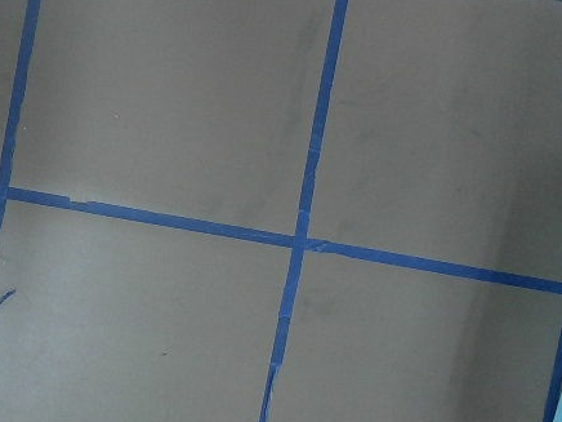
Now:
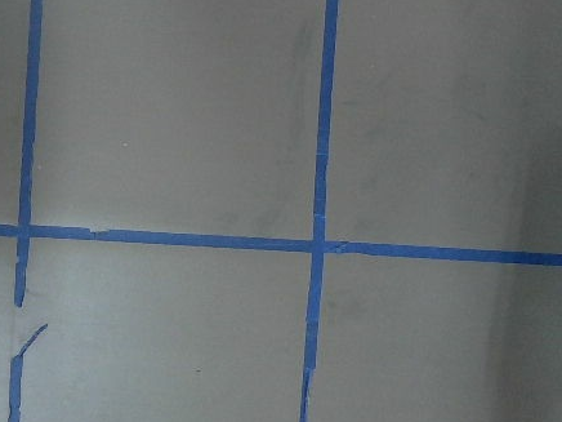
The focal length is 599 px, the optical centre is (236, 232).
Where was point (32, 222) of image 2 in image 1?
[11, 184]
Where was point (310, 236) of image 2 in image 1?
[292, 232]
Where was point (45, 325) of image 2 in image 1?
[13, 291]
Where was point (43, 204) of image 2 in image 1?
[24, 167]
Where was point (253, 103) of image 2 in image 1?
[250, 91]
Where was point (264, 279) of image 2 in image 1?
[241, 269]
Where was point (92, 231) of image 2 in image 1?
[71, 201]
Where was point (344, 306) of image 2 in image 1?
[318, 305]
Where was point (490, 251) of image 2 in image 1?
[468, 266]
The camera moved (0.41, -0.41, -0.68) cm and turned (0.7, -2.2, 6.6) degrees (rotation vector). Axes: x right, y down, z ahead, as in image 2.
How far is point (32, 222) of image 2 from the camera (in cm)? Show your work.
Same point in image 1: (11, 184)
Lens distortion: small
Without the rotation = (11, 184) rotated by (-0.7, 2.2, -6.6) degrees = (33, 216)
Parallax in y = 216 − 222 = -6 px, too small to triangulate
Estimated depth ≈ 50.1 cm
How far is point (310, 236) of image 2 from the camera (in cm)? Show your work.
Same point in image 1: (292, 232)
Lens distortion: small
Without the rotation = (292, 232) rotated by (-0.7, 2.2, -6.6) degrees = (315, 232)
Parallax in x = 315 − 310 = 5 px, too small to triangulate
Estimated depth ≈ 50.0 cm
